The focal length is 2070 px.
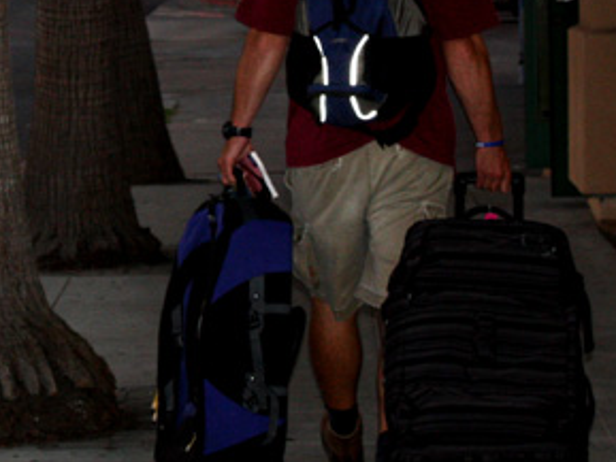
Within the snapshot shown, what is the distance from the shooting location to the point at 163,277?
10.4 m

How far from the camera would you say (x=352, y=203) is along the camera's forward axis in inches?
236

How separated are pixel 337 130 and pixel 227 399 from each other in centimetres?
83

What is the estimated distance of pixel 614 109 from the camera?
1127 centimetres

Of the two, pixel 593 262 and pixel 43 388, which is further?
pixel 593 262

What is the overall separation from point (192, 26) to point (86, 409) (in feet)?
79.2

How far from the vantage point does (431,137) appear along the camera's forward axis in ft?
19.7

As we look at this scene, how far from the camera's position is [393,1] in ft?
19.2

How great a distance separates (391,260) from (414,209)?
16 centimetres

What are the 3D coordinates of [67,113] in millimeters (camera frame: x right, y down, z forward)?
(-1265, -615, 10851)

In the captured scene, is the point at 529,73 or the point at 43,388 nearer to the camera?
the point at 43,388

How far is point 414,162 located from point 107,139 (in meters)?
5.04

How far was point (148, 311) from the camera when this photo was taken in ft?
31.3

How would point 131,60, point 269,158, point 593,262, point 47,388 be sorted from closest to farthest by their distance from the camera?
point 47,388 < point 593,262 < point 131,60 < point 269,158

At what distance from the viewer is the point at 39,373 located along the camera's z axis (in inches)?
285

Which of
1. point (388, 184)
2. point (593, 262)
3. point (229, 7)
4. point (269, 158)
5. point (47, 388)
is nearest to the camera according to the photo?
point (388, 184)

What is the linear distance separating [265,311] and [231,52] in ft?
67.2

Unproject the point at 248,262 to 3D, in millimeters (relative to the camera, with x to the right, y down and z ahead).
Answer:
(-168, 90, 5846)

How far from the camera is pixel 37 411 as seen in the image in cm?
717

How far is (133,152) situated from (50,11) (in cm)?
247

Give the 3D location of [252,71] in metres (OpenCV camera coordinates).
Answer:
(-0.16, -0.47, 6.09)

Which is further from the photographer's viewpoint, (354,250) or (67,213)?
(67,213)

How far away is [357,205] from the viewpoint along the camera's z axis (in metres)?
6.00
